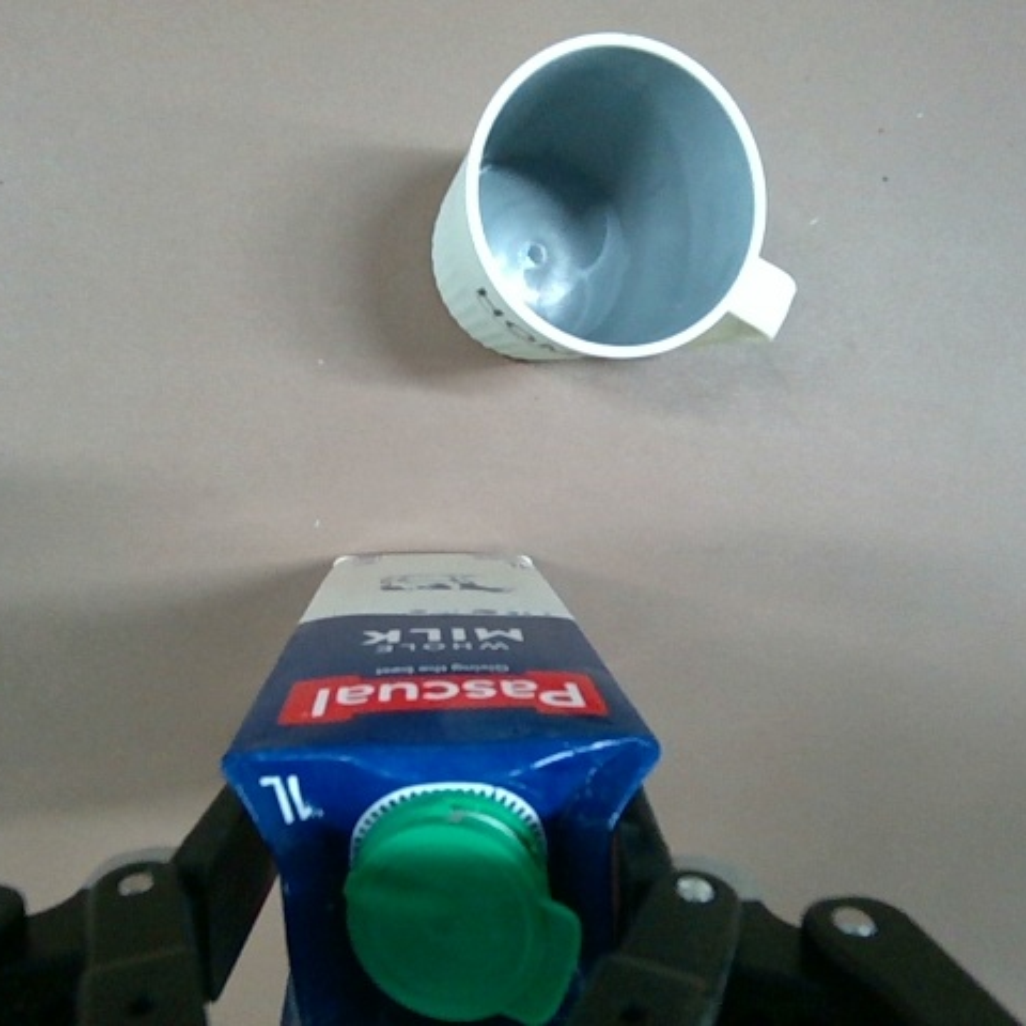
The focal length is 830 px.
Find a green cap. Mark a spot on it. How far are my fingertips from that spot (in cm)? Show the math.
Where the fingertips would meet: at (437, 835), depth ≈ 16.4 cm
Green cap: at (449, 903), depth ≈ 11.3 cm
Forward = object depth - fingertip depth = 11.3 - 16.4 = -5.1 cm
Right of the fingertips ≈ 0.5 cm
Down from the fingertips ≈ -1.0 cm
Distance = √(forward² + right² + down²) = √((-5.1)² + 0.5² + (-1.0)²) = 5.2 cm
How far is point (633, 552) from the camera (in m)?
0.327
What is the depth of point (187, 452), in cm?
29.1
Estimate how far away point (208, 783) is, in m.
0.310
